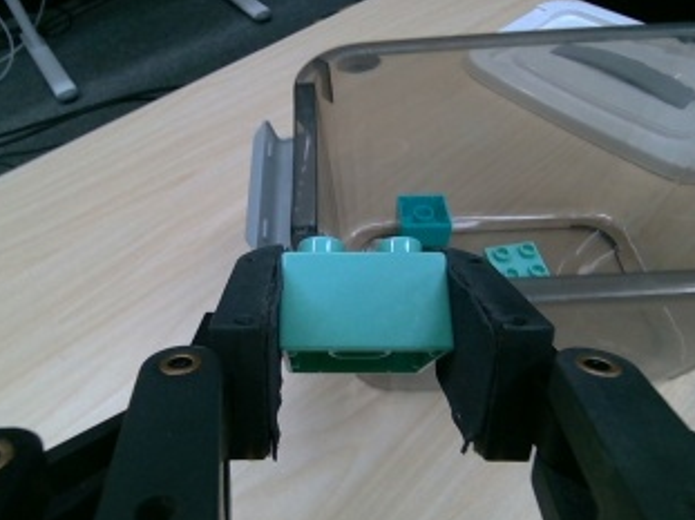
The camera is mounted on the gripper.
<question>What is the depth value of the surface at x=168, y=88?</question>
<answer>about 1526 millimetres</answer>
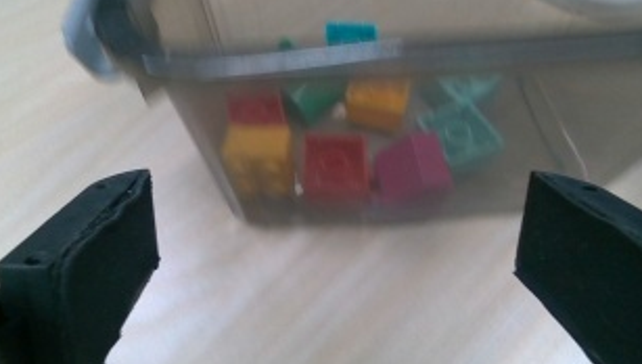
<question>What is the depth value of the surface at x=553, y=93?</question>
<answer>about 145 millimetres</answer>
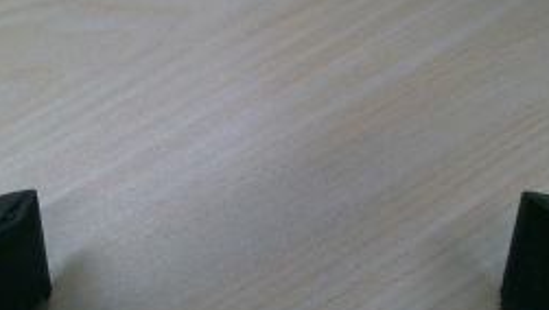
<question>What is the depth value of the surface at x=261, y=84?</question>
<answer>about 121 millimetres</answer>
